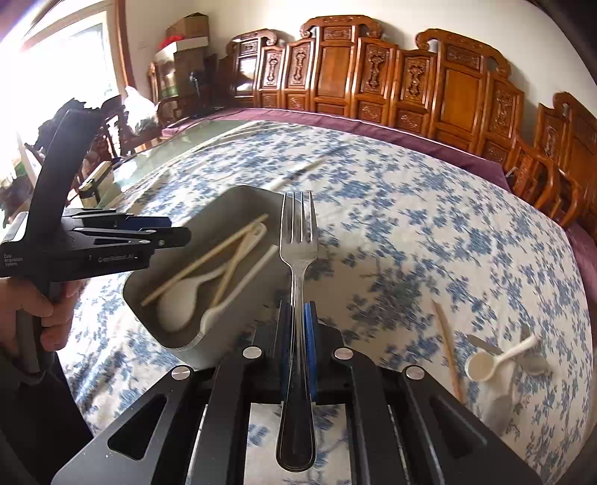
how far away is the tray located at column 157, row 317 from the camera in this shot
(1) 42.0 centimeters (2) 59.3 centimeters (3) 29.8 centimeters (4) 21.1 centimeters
(4)

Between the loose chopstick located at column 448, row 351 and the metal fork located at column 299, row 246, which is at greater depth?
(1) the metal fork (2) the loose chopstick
(2)

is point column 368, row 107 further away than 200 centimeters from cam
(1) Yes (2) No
(2)

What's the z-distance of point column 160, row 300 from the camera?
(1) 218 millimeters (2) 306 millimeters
(1)

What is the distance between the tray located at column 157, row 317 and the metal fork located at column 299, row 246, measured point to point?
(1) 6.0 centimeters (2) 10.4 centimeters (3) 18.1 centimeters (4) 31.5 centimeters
(3)

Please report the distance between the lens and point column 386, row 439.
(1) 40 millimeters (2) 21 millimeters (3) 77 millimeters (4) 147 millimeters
(1)

